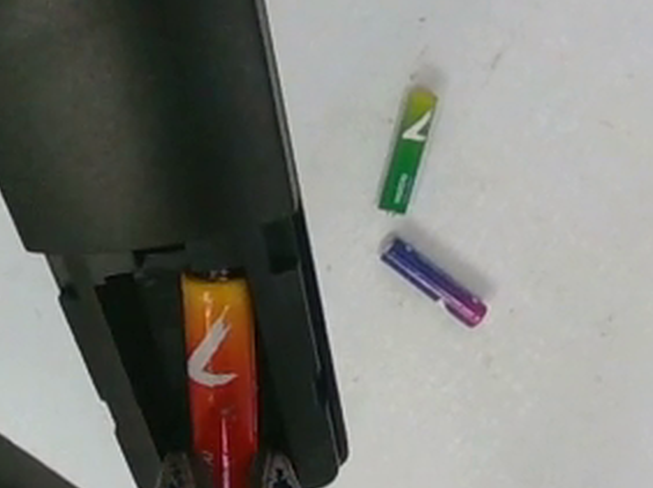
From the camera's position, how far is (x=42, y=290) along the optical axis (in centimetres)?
33.7

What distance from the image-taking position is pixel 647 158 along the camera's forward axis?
1.120ft

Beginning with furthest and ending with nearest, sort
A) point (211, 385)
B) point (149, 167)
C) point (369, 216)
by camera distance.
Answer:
point (369, 216), point (211, 385), point (149, 167)

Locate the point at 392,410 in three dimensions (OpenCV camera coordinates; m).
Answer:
(0.025, 0.064, 0.345)

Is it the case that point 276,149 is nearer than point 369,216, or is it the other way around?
point 276,149

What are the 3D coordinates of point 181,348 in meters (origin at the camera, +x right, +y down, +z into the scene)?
(-0.023, 0.016, 0.139)

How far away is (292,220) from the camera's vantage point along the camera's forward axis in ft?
0.420

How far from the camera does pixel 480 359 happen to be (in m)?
0.345

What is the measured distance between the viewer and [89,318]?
13.3 centimetres

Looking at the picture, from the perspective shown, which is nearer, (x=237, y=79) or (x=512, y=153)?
(x=237, y=79)

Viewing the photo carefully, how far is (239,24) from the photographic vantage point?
4.42 inches

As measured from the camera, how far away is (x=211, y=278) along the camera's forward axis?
0.131 meters

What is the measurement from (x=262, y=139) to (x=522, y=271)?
9.39 inches

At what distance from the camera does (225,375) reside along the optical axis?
5.28 inches

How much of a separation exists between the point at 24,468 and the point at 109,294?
9.65 inches

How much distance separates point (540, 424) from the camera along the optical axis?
0.348 meters

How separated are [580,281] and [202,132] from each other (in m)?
0.256

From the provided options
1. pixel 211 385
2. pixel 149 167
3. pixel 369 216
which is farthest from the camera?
pixel 369 216

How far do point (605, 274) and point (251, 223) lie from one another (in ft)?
0.817

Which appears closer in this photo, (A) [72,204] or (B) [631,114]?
(A) [72,204]

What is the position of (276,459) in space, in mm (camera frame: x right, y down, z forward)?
(-7, 32, 132)

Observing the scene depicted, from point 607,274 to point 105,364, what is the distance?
0.248 meters
